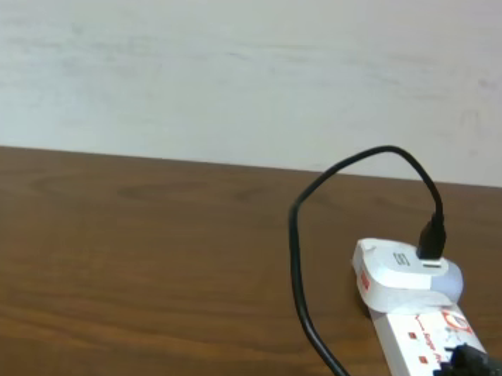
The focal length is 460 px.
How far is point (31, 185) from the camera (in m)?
0.531
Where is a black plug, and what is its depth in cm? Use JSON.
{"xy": [430, 245], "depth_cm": 33.5}
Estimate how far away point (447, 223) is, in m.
0.509
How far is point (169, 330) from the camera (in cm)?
34.3
